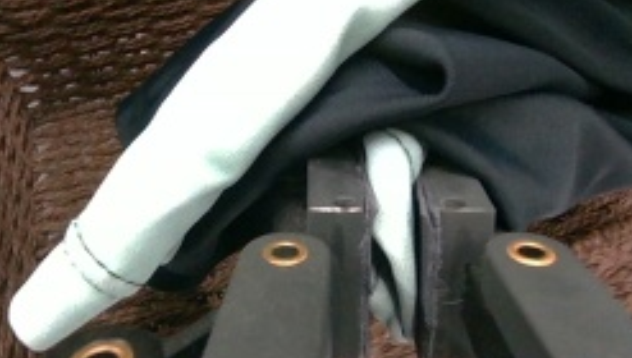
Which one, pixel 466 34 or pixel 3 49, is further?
pixel 3 49

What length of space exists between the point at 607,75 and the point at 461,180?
33 mm

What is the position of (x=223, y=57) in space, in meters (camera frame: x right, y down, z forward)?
(-0.014, -0.018, 0.082)

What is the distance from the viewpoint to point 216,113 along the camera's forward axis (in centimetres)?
8.2

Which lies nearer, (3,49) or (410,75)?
(410,75)

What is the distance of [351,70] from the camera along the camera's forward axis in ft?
0.283

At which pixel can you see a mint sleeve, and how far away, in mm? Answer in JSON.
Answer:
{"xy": [172, 205], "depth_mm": 84}

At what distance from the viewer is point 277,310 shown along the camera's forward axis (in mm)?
62

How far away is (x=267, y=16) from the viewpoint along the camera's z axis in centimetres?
8.1

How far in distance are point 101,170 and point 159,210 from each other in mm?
268

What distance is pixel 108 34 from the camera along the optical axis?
33.3 centimetres

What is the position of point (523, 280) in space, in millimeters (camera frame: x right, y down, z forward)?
(24, 12, 66)

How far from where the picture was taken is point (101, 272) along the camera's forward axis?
0.291 ft

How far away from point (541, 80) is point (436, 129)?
0.020 metres

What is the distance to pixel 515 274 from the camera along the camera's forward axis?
0.067 m

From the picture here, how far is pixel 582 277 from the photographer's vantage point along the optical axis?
6.6cm

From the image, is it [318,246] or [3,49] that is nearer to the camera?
[318,246]

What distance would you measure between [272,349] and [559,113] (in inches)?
2.50
